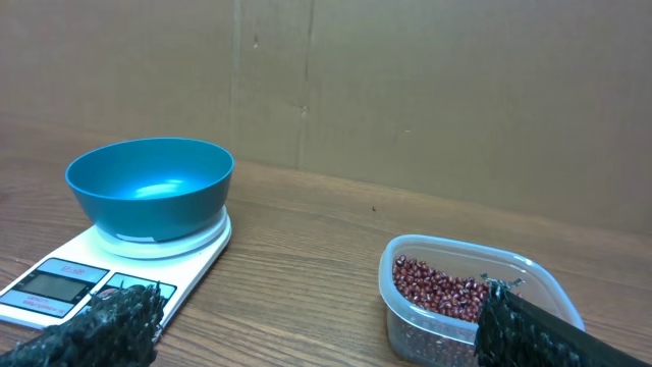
1. Horizontally speaking, would a leftward step take the gripper toward the blue bowl at (148, 184)? Format: JSON
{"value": true}
2. Should the robot shift its gripper right or left to close the space between the gripper and the white scale at (100, 263)? Format: JSON
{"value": "left"}
3. Vertical direction only, in the image: which way is the white scale at (100, 263) from the blue bowl at (148, 184), up or down? Format: JSON
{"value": "down"}
